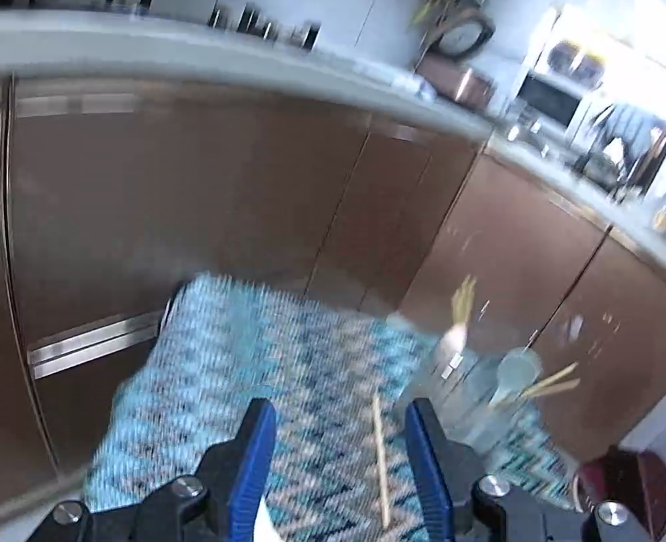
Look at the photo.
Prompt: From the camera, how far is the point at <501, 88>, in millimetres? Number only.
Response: 1533

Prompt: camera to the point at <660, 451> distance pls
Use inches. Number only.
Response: 28.3

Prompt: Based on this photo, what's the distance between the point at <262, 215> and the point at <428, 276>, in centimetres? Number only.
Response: 83.6

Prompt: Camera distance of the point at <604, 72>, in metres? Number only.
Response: 1.284

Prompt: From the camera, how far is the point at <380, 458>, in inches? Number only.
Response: 16.9

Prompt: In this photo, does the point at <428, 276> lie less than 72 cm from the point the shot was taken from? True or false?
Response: False.

